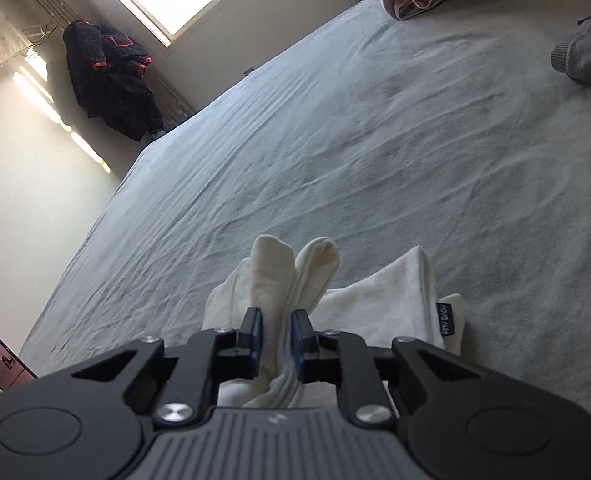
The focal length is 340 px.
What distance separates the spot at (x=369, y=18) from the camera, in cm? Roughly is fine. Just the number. 88
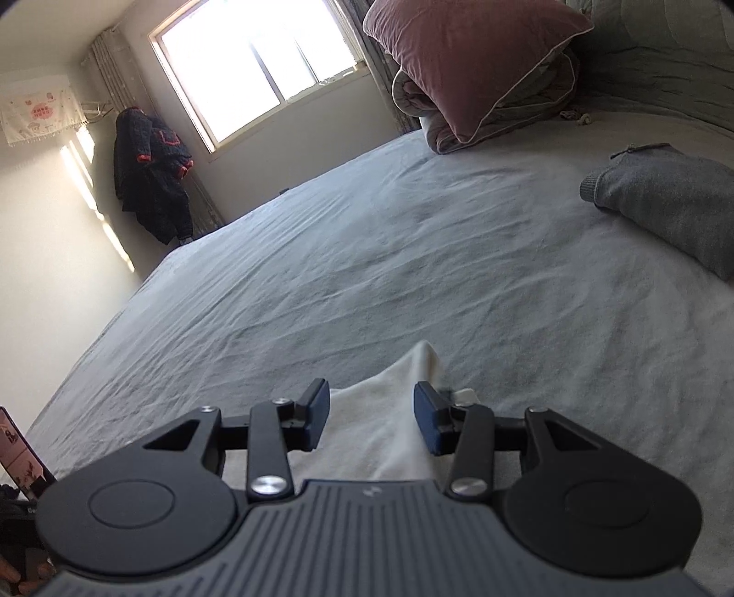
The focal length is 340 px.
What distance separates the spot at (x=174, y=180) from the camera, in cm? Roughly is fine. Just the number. 216
